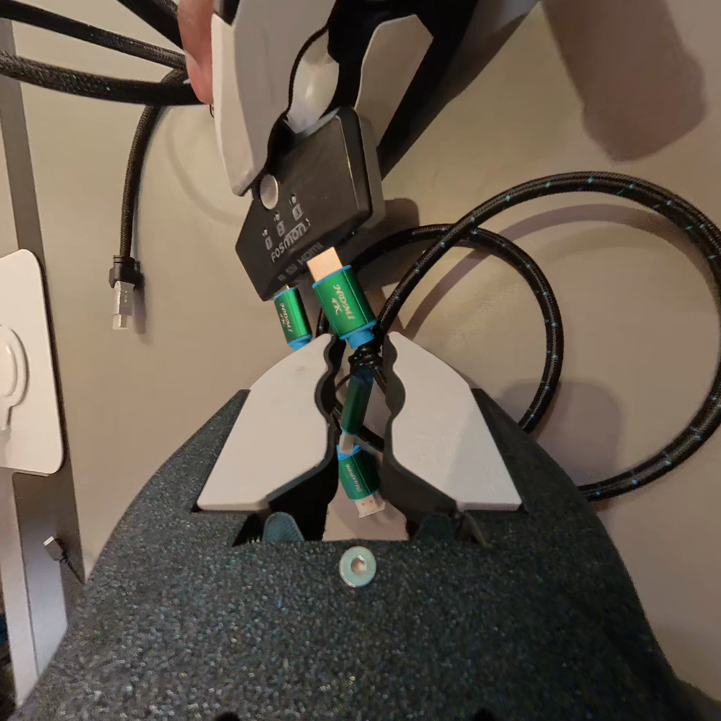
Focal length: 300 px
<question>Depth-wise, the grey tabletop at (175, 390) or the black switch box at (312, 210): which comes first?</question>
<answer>the black switch box</answer>
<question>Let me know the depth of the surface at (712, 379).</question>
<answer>roughly 118 mm</answer>
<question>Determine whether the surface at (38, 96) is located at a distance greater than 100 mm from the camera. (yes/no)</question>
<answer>yes</answer>
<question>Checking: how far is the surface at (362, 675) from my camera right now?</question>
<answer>roughly 39 mm</answer>
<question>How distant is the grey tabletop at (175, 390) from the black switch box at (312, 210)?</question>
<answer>roughly 189 mm</answer>
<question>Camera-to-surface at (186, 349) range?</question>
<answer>roughly 229 mm</answer>
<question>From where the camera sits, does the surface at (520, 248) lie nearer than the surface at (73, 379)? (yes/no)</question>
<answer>yes</answer>
